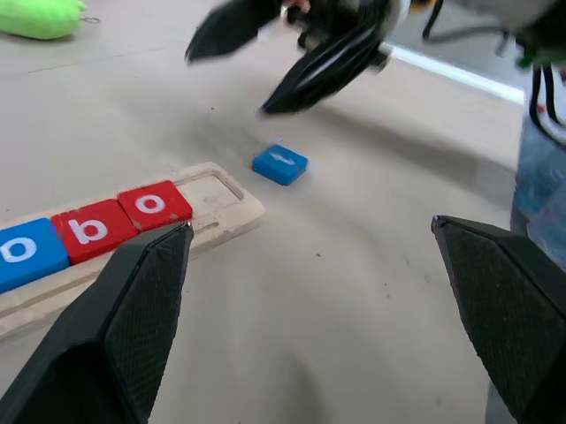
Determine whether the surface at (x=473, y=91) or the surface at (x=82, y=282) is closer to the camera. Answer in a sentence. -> The surface at (x=82, y=282) is closer.
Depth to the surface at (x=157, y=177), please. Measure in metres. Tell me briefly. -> Close to 0.218 m.
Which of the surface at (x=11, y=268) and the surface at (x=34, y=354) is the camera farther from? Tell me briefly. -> The surface at (x=11, y=268), I'd say.
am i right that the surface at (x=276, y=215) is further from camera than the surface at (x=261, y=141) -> nope
